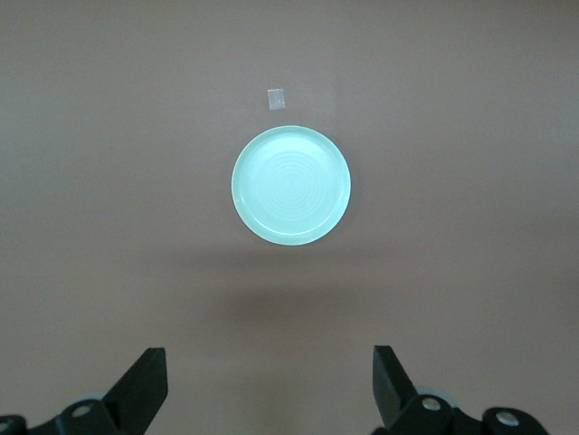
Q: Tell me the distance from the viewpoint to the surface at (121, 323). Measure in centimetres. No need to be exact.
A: The surface at (121, 323) sits 59 centimetres from the camera.
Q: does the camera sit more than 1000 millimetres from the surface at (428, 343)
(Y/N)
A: N
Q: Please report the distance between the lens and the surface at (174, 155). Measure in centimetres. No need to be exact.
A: The estimated depth of the surface at (174, 155) from the camera is 55 centimetres.
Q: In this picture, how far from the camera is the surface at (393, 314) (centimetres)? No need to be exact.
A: The range from the camera to the surface at (393, 314) is 59 centimetres.
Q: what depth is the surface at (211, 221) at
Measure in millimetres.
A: The distance between the lens and the surface at (211, 221) is 565 millimetres.
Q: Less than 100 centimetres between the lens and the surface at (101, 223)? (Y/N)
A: Y
